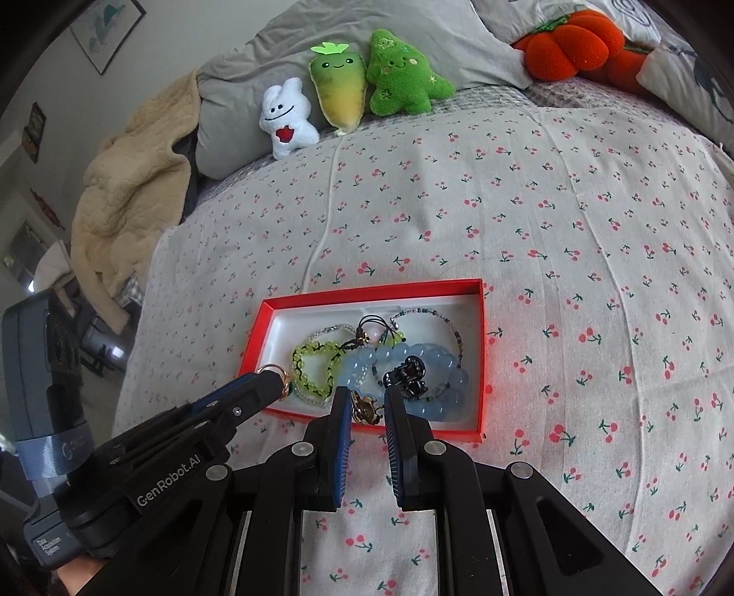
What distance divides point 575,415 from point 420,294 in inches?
5.29

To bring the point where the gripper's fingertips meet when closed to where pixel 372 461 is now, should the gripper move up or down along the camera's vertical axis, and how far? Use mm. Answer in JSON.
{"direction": "down", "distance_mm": 62}

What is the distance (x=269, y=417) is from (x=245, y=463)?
50mm

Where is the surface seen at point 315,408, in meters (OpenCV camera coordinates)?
(-0.036, 0.059, 0.187)

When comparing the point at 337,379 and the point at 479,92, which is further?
the point at 479,92

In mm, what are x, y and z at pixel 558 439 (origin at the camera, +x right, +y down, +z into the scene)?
(120, 74, 138)

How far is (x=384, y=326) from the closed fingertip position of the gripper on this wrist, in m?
0.07

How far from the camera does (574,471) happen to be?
12.1cm

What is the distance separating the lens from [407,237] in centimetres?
26.7

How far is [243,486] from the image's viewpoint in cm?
6.5

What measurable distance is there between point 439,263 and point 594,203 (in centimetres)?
19.1

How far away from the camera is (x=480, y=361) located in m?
0.14

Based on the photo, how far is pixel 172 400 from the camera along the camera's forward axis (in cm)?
29.4

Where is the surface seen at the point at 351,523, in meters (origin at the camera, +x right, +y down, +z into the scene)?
(-0.012, 0.141, 0.162)

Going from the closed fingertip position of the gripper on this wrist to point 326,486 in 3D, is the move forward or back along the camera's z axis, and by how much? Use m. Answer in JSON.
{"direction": "back", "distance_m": 0.063}

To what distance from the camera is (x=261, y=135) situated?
0.54m

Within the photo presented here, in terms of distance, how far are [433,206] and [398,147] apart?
11.8cm

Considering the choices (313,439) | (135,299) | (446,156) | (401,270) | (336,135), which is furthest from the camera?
(135,299)

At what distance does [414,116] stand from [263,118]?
12.53 inches

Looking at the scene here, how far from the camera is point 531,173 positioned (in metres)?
0.24

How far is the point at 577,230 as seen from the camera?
20.3 centimetres

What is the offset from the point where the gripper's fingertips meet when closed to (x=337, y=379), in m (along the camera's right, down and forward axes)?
(-0.022, 0.001, 0.055)

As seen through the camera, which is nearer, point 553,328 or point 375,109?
point 553,328

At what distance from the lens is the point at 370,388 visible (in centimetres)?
17.6

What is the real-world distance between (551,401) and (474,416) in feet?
0.22

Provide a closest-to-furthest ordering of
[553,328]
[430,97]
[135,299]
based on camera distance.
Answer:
1. [553,328]
2. [430,97]
3. [135,299]
